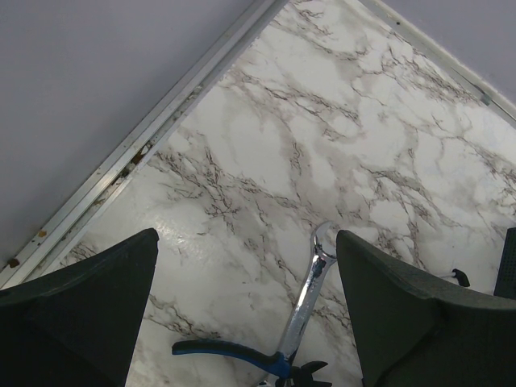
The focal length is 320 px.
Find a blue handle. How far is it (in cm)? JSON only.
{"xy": [275, 364], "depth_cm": 30.3}
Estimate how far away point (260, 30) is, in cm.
39.9
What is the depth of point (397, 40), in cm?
45.2
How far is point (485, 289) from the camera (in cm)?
39.7
